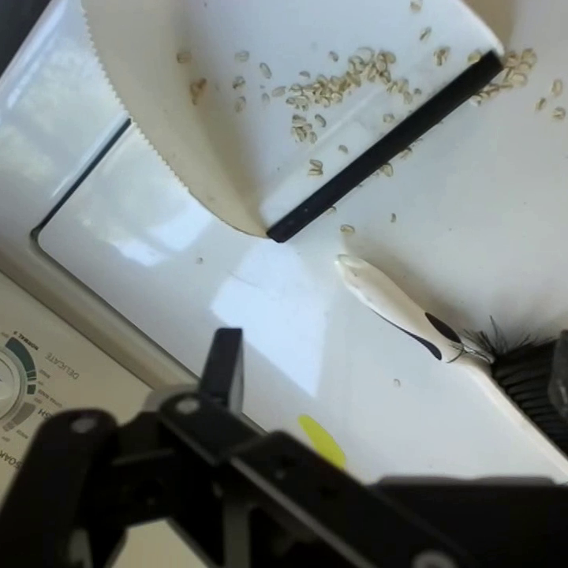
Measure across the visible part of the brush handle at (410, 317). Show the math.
Physical span: about 12.7 cm
Edge pixels: (337, 258), (458, 357)
Span in the image = sqrt((458 - 337)^2 + (357 - 258)^2) = 156 px
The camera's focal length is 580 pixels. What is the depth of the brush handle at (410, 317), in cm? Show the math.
Distance = focal length * physical span / span in the image = 580 * 12.7 / 156 = 47.2 cm
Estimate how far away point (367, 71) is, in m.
0.367
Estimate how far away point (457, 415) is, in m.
0.515
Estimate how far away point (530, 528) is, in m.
0.086
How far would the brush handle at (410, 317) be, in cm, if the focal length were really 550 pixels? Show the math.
Distance = focal length * physical span / span in the image = 550 * 12.7 / 156 = 44.8 cm
